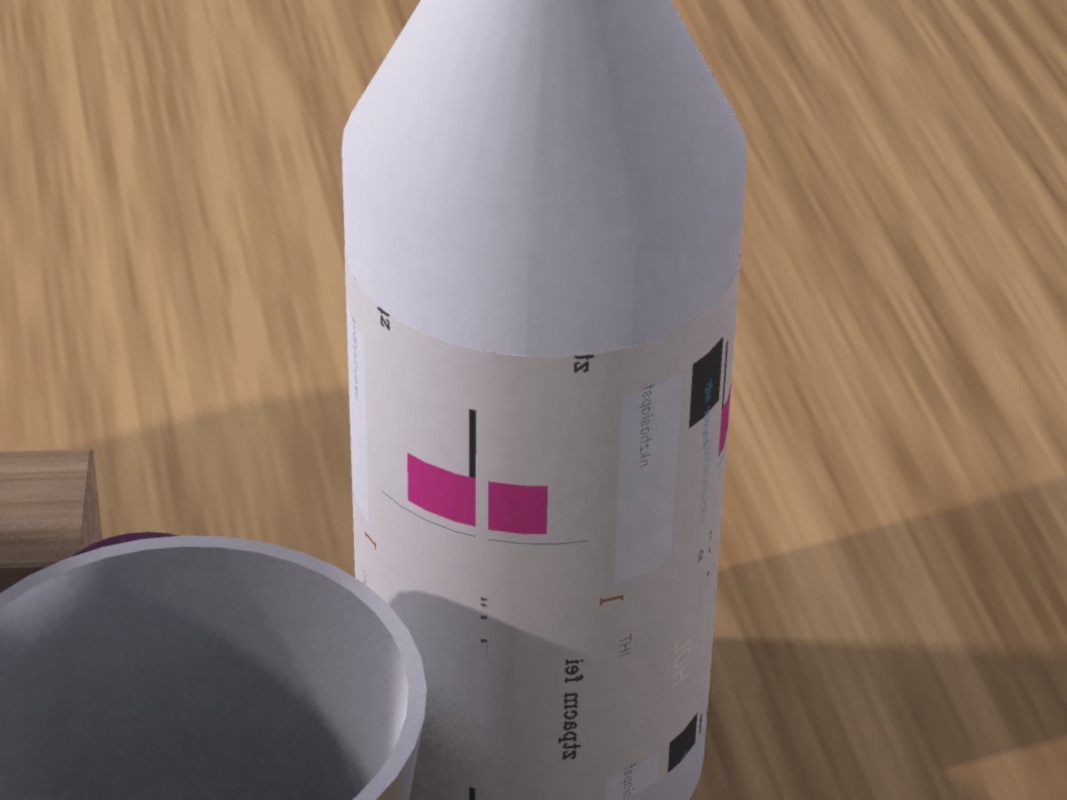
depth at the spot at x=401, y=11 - 80.3cm
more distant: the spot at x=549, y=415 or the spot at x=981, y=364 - the spot at x=981, y=364
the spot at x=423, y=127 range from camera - 44.8cm
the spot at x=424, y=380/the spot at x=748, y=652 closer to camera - the spot at x=424, y=380
